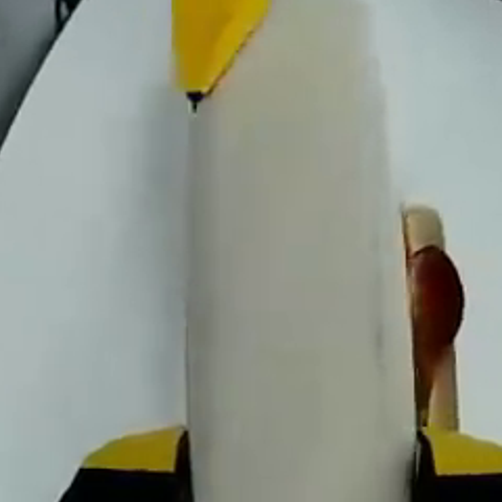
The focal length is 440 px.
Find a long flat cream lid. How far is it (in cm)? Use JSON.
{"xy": [298, 377], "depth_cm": 9.4}
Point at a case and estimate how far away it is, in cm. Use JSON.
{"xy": [436, 314], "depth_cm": 23.0}
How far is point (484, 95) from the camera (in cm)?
37.0
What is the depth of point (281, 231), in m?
0.10
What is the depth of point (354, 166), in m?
0.11
